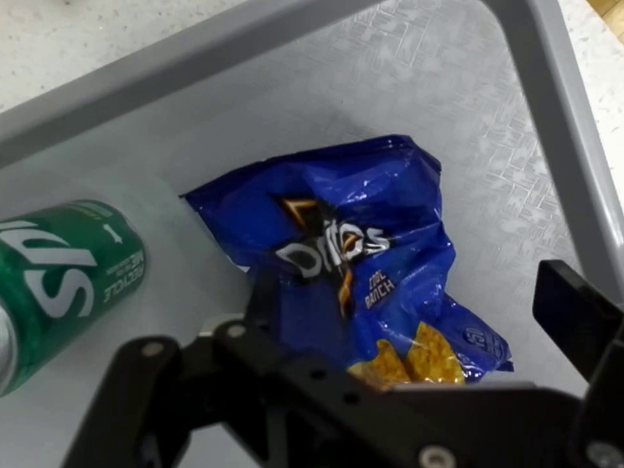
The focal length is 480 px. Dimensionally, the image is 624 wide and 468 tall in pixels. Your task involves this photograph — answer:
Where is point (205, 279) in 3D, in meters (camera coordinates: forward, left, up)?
(0.253, 0.057, -0.024)

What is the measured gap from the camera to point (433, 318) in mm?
207

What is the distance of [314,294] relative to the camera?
193mm

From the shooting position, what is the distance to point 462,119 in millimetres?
235

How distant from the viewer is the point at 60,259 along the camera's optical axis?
0.582 feet

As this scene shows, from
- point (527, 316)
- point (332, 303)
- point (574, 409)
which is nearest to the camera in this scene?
point (574, 409)

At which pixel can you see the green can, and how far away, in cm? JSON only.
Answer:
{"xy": [41, 285], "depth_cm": 16.2}

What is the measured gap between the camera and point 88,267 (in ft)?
0.625

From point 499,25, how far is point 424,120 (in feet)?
0.183

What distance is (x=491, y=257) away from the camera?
24.7 centimetres

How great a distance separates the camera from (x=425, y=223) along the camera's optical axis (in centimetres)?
20.6

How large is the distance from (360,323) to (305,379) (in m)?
0.101

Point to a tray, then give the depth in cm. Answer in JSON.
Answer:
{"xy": [574, 150], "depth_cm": 23.5}

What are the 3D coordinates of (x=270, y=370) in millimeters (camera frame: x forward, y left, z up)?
(95, 8, -27)

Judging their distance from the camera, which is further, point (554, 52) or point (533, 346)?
point (533, 346)

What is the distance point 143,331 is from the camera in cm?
25.9

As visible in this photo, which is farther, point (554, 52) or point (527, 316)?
point (527, 316)

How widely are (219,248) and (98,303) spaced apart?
0.068 meters

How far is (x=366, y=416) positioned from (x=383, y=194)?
12.6cm
